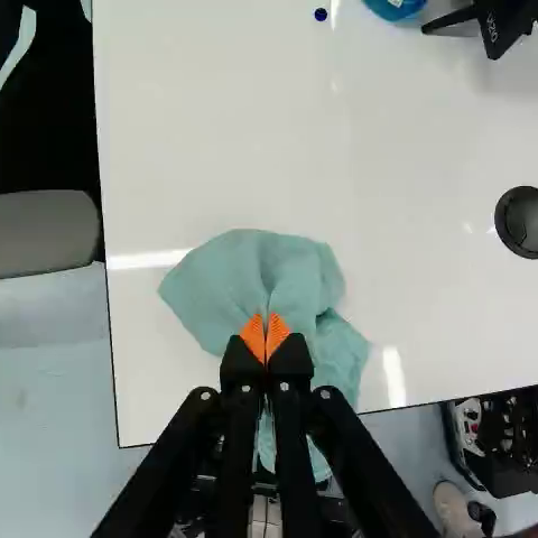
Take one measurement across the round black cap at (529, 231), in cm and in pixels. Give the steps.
Real size ≈ 8.8 cm
Edge pixels: (529, 186), (529, 258)
Apparent size = 258 - 186 = 72 px
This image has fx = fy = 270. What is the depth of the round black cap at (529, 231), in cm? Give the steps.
Distance = focal length · real size / apparent size = 270 · 8.8 / 72 = 33.0 cm
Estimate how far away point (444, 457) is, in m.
1.03
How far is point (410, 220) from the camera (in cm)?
31.5
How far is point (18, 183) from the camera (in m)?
0.52
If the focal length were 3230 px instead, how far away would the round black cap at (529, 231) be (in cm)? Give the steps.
Distance = focal length · real size / apparent size = 3230 · 8.8 / 72 = 394.8 cm
